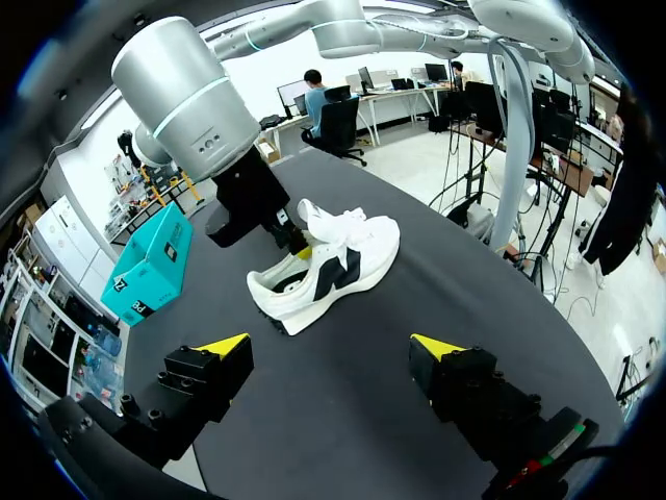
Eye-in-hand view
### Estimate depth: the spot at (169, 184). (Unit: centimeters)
approximately 220.9 cm

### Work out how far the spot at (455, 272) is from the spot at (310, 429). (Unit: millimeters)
approximately 346 mm

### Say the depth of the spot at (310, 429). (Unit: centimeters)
approximately 23.5 cm

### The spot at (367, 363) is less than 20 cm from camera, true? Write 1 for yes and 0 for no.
0

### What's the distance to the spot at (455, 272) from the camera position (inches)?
approximately 13.6 in

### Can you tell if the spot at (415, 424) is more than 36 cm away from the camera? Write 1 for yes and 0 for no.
0

